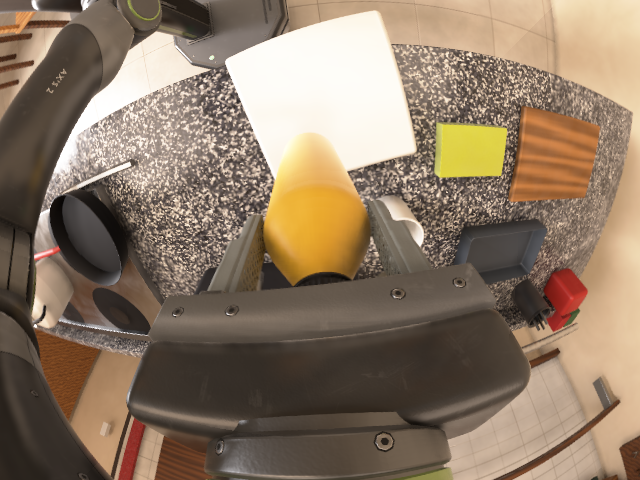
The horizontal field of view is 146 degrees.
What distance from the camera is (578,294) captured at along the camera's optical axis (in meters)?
0.499

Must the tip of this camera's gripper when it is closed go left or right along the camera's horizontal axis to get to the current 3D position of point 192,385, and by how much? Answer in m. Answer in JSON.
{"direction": "left", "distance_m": 0.029}

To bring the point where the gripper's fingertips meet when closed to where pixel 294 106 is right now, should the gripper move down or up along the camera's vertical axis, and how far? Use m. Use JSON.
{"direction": "up", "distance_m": 0.198}

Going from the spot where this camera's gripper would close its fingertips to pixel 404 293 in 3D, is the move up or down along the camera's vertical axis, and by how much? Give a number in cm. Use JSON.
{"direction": "down", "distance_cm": 2.8}

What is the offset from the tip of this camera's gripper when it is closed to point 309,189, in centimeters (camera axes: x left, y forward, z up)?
(0.3, -2.8, 1.5)

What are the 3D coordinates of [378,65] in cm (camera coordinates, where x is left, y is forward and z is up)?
(-9.1, 31.9, 27.1)

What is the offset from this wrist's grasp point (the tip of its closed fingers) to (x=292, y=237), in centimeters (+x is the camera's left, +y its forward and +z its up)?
(1.1, -3.9, -1.1)

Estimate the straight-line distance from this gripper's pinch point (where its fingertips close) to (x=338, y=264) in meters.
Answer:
0.055

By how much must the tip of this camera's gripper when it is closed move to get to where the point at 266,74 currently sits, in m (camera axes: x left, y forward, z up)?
(0.081, 0.163, 0.244)

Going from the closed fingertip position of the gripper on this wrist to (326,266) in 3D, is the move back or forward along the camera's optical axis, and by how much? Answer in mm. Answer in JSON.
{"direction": "back", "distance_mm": 51}

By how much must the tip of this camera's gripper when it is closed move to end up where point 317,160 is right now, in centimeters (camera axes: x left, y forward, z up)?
(-0.1, 1.6, 4.6)

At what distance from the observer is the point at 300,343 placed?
6.0 centimetres

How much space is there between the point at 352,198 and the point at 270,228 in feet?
0.161

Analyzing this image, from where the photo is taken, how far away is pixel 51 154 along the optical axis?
0.118 m

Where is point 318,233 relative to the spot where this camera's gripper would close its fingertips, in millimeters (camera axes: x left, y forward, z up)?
(-2, -42, -10)

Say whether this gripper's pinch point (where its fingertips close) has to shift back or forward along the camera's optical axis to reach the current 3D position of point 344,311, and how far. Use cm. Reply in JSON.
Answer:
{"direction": "back", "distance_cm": 9.6}

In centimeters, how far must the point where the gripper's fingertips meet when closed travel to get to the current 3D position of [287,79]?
29.4

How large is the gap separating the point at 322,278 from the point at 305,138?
0.198 metres

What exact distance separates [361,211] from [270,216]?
52mm

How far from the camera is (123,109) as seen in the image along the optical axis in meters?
0.343
